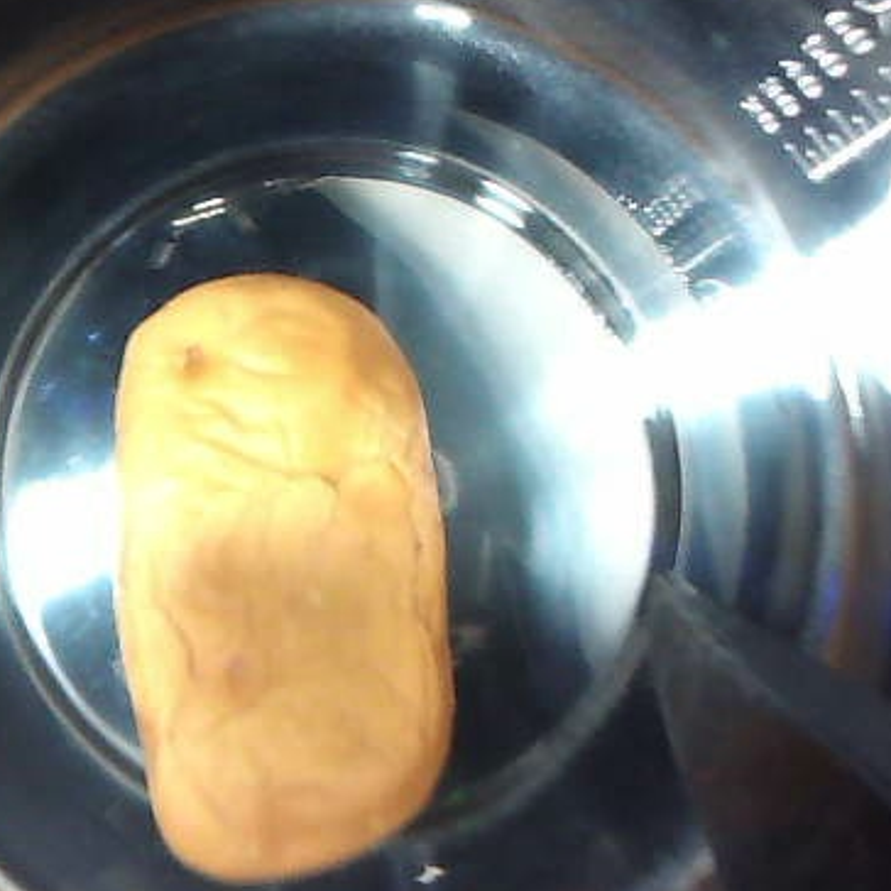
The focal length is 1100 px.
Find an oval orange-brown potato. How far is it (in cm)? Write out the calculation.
Pixel: (282, 571)
Opposite edges: (267, 276), (296, 878)
Size in pixels = sqrt((296 - 267)**2 + (878 - 276)**2) = 603 px
Actual size ~ 8.5 cm
Depth = focal length * actual size / size in pixels = 1100 * 8.5 / 603 = 15.5 cm
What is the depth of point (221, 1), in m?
0.184
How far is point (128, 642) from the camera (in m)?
0.157
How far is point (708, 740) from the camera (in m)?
0.109
